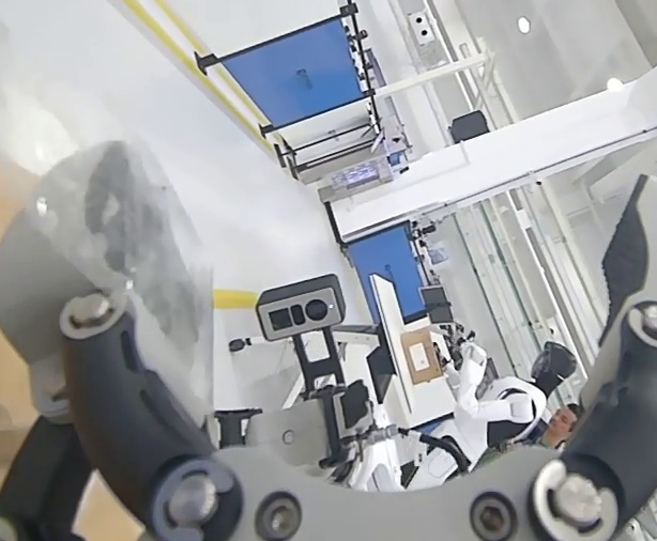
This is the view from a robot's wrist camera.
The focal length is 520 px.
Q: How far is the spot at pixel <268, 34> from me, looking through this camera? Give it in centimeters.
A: 313
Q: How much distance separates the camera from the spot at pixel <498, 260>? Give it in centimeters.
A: 796
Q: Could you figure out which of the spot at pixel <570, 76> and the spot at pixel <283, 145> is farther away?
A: spot at pixel <570, 76>
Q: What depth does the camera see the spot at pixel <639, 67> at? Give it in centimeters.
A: 588
